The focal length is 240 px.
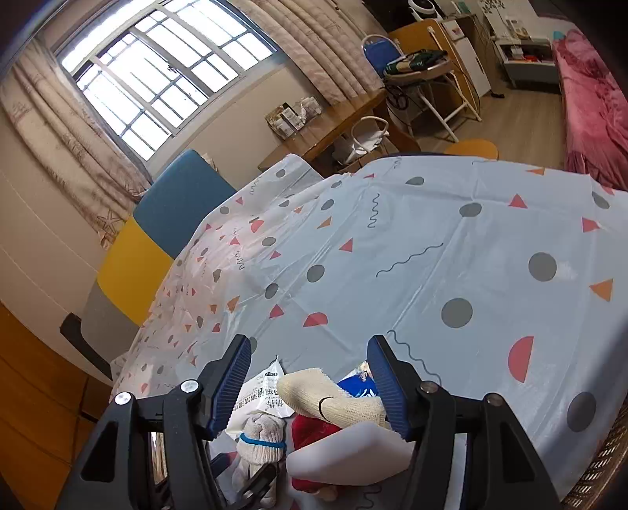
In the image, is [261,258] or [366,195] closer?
[366,195]

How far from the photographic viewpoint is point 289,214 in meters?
0.553

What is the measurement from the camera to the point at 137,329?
0.905 m

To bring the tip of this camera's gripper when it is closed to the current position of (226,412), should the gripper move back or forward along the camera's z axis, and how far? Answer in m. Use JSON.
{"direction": "back", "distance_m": 0.055}

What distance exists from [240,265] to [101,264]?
1.101m

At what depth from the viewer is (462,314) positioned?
0.187 meters

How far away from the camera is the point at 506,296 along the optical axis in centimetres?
16.3

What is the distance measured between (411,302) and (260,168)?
1074 mm

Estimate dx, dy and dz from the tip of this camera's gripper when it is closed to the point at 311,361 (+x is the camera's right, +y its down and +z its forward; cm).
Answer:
(0.2, 6.7, 14.3)

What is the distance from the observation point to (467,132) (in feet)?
3.513

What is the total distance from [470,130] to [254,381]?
1.709m

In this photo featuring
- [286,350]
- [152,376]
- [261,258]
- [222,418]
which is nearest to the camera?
[222,418]

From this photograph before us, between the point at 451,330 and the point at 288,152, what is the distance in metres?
0.916

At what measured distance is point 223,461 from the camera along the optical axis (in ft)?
0.634

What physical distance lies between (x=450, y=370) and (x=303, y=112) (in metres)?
1.316

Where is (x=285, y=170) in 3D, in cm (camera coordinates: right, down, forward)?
(-6.8, -31.4, 68.1)

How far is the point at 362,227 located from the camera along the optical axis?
357 mm

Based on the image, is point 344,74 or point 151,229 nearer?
point 151,229

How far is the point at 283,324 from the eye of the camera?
34.1 cm

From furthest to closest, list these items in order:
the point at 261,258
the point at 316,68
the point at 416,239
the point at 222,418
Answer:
the point at 316,68 → the point at 261,258 → the point at 416,239 → the point at 222,418

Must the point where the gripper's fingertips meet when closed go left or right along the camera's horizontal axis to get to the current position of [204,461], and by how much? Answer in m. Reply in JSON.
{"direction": "left", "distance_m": 0.028}

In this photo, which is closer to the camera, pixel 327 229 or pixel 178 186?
pixel 327 229

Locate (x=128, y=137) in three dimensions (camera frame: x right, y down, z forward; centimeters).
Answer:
(-107.7, -82.1, 96.6)

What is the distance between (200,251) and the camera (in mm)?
646

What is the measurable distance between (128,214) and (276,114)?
91.3cm

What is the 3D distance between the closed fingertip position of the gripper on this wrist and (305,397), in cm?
6.8

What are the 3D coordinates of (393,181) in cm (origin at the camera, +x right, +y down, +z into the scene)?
(14.4, -15.6, 36.8)
